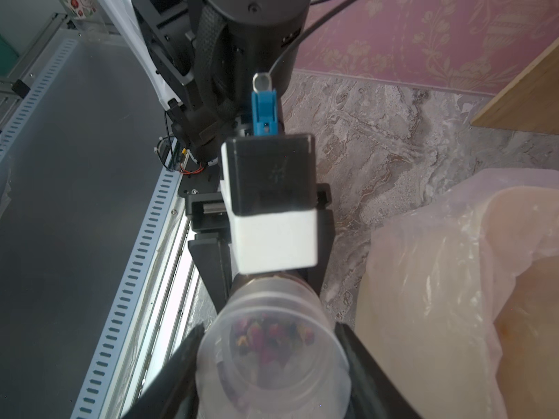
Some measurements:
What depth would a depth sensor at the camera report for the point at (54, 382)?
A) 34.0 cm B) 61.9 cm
A)
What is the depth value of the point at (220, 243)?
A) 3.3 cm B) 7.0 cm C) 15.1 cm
C)
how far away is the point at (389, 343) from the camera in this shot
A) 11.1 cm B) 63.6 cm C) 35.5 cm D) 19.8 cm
D)
